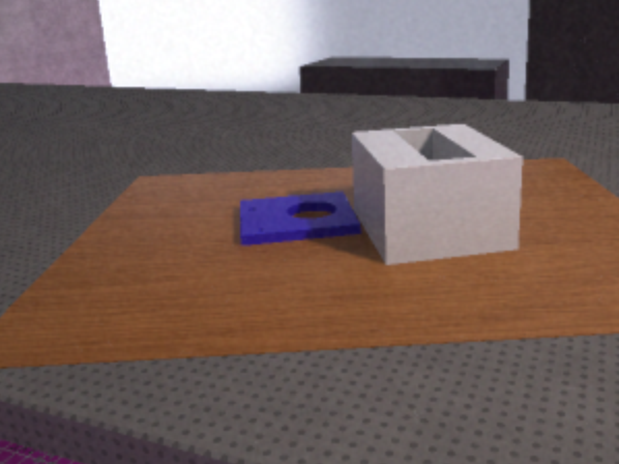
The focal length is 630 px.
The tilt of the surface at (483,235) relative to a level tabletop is 90 deg.
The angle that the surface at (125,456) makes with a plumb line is 0 deg.
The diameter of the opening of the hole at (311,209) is 4 cm.
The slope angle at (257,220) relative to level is 0 deg.
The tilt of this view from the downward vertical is 68 deg.
